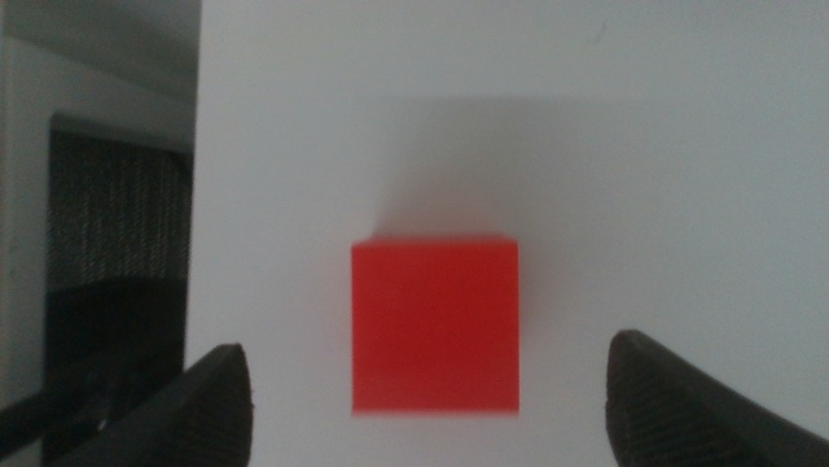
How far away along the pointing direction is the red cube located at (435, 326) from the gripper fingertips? Around 52 mm.
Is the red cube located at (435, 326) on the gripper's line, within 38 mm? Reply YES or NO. YES.
